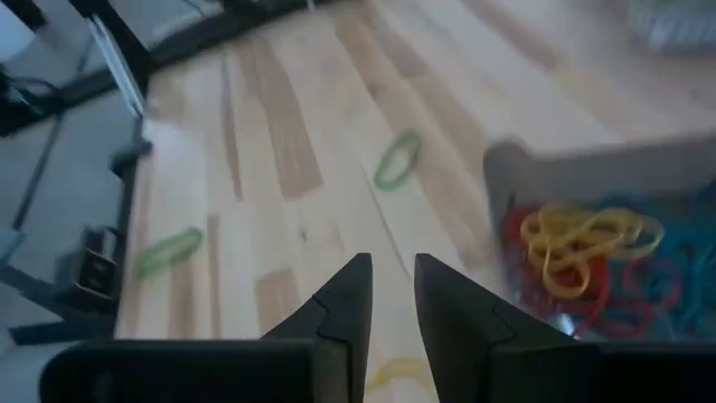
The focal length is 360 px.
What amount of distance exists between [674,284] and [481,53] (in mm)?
316

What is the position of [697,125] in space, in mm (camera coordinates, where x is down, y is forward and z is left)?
(-69, 316, -295)

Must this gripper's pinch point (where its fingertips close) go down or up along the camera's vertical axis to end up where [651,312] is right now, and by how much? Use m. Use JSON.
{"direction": "down", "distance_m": 0.052}

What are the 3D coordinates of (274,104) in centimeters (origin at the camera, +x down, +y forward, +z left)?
(-13.3, 48.7, 11.3)

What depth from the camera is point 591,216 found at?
27.6cm

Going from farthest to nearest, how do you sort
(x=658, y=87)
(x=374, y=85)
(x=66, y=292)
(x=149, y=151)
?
(x=149, y=151) > (x=374, y=85) > (x=658, y=87) > (x=66, y=292)

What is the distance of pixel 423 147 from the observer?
1.246ft

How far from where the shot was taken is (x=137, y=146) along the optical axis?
1.655 feet

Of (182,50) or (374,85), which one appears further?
(182,50)

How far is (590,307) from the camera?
0.245 m

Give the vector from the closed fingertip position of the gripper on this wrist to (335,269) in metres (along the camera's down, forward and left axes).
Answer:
(0.040, 0.218, 0.032)

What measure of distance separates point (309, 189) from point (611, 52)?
1.166 ft

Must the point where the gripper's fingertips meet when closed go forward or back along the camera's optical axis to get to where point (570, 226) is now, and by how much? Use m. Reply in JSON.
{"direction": "forward", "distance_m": 0.165}

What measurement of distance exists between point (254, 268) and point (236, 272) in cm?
1.9

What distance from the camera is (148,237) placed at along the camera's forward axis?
40.4cm

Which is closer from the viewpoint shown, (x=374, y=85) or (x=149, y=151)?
(x=374, y=85)

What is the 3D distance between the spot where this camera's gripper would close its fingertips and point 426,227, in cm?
22.4

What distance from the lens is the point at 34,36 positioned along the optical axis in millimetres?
3302

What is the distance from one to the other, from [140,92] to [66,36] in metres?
3.611

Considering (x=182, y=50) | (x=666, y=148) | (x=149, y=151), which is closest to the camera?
(x=666, y=148)

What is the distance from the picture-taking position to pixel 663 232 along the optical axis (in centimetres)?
26.1

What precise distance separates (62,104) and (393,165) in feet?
2.061

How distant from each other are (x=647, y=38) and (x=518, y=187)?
0.233 m

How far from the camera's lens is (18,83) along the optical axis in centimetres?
63.9

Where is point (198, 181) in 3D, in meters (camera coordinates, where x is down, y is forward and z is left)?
(-0.027, 0.437, 0.194)

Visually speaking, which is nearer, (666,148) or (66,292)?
(666,148)

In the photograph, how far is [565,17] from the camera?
43.8 cm
